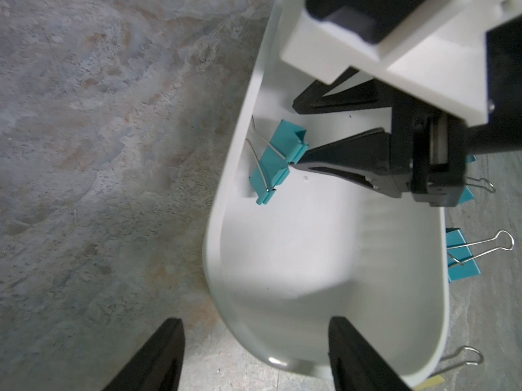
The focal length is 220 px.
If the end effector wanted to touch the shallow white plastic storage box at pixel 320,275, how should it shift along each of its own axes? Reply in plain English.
Move 52 mm right, 44 mm down and 75 mm forward.
